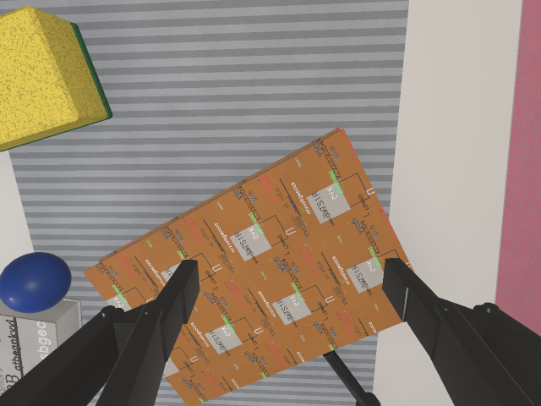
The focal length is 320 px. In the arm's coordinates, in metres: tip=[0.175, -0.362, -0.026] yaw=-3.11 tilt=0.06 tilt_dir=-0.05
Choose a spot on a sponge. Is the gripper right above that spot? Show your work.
Sponge: at (45, 79)
Where the gripper would land: (291, 233)
Error right in the image ~ -0.132 m
Error up in the image ~ 0.095 m
Image right, in the arm's axes = (cos(yaw), sin(yaw)) = (cos(-3.11), sin(-3.11)) = (-1.000, -0.032)
Image up, in the arm's axes = (-sin(yaw), cos(yaw)) = (0.032, -1.000)
Move = error right * image right + error up * image up = -0.132 * (-1.000, -0.032) + 0.095 * (0.032, -1.000) = (0.135, -0.091) m
Target = tip + move = (0.175, -0.362) + (0.135, -0.091) = (0.310, -0.453) m
Distance to move = sqrt(0.135**2 + (-0.091)**2) = 0.163 m
Lined up (within 0.02 m)? 0.163 >= 0.02, so no
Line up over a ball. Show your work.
Ball: at (35, 282)
Where the gripper would land: (291, 233)
Error right in the image ~ -0.170 m
Error up in the image ~ -0.032 m
Image right, in the arm's axes = (cos(yaw), sin(yaw)) = (cos(-3.11), sin(-3.11)) = (-1.000, -0.032)
Image up, in the arm's axes = (-sin(yaw), cos(yaw)) = (0.032, -1.000)
Move = error right * image right + error up * image up = -0.170 * (-1.000, -0.032) + (-0.032) * (0.032, -1.000) = (0.169, 0.037) m
Target = tip + move = (0.175, -0.362) + (0.169, 0.037) = (0.344, -0.325) m
Distance to move = sqrt(0.169**2 + 0.037**2) = 0.173 m
Already lined up (within 0.02 m)? 0.173 >= 0.02, so no
